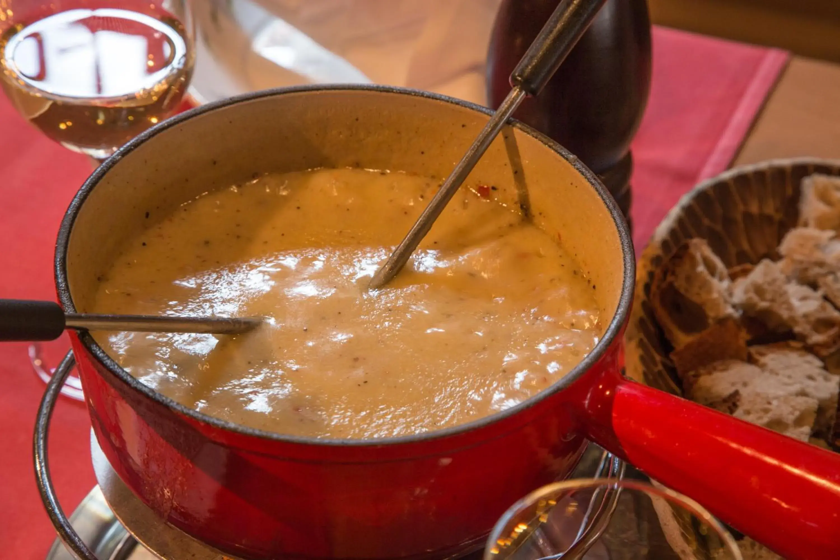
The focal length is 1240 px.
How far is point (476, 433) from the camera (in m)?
0.385
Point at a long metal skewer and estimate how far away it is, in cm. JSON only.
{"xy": [160, 323], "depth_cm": 42.2}
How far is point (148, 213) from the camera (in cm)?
52.1
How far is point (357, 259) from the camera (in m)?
0.519
